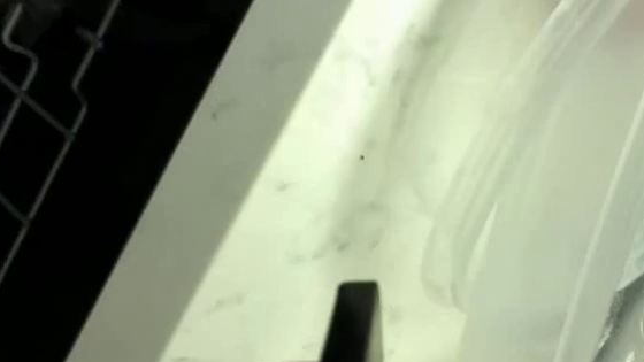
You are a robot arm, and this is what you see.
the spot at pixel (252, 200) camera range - 26.6 centimeters.
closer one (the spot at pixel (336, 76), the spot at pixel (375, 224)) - The spot at pixel (336, 76).
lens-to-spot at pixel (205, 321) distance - 27.5 centimeters.
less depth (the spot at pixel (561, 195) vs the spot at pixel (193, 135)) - The spot at pixel (561, 195).
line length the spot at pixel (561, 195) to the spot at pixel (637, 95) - 3.4 centimeters.
